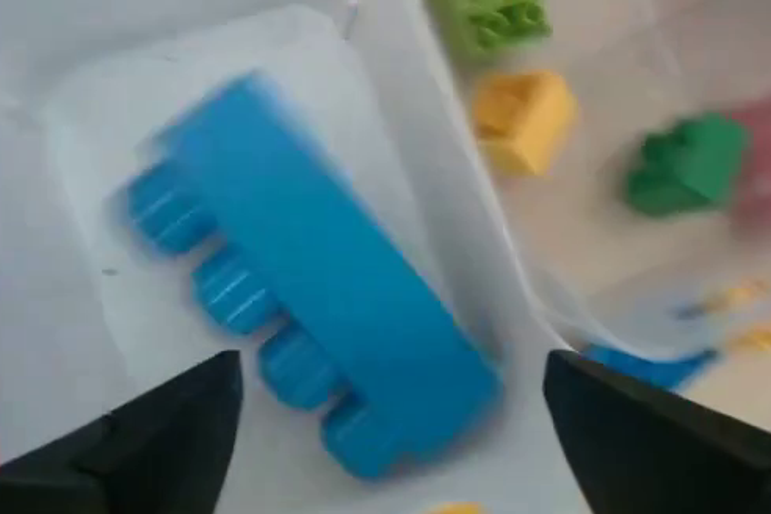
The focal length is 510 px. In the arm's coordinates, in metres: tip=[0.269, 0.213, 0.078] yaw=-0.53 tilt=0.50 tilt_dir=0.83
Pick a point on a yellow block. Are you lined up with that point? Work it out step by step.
Yellow block: at (525, 107)
Spot straight below the gripper: (370, 370)
Error right in the image ≈ 0.052 m
Error up in the image ≈ 0.087 m
Image right, in the arm's axes = (cos(yaw), sin(yaw)) = (cos(-0.53), sin(-0.53)) = (0.863, -0.506)
Image up, in the arm's axes = (-sin(yaw), cos(yaw)) = (0.506, 0.863)
Move = error right * image right + error up * image up = 0.052 * (0.863, -0.506) + 0.087 * (0.506, 0.863) = (0.089, 0.049) m
Target = tip + move = (0.269, 0.213) + (0.089, 0.049) = (0.358, 0.262) m
Length of the move = sqrt(0.089^2 + 0.049^2) = 0.102 m
Lined up (within 0.02 m)? 0.102 >= 0.02, so no
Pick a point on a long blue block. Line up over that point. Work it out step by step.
Long blue block: at (372, 347)
Spot straight below the gripper: (370, 370)
Error right in the image ≈ 0.001 m
Error up in the image ≈ 0.008 m
Image right, in the arm's axes = (cos(yaw), sin(yaw)) = (cos(-0.53), sin(-0.53)) = (0.863, -0.506)
Image up, in the arm's axes = (-sin(yaw), cos(yaw)) = (0.506, 0.863)
Move = error right * image right + error up * image up = 0.001 * (0.863, -0.506) + 0.008 * (0.506, 0.863) = (0.005, 0.006) m
Target = tip + move = (0.269, 0.213) + (0.005, 0.006) = (0.274, 0.219) m
Length of the move = sqrt(0.005^2 + 0.006^2) = 0.008 m
Lined up before the move (within 0.02 m)? 0.008 < 0.02, so yes
